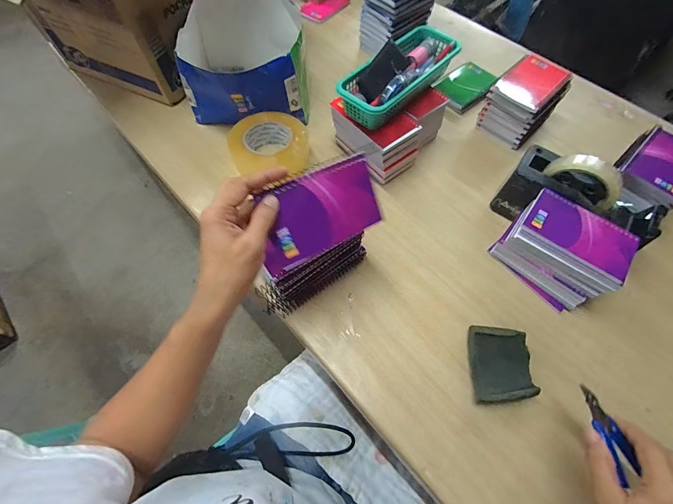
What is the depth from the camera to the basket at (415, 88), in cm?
49.2
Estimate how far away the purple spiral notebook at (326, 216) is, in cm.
32.1
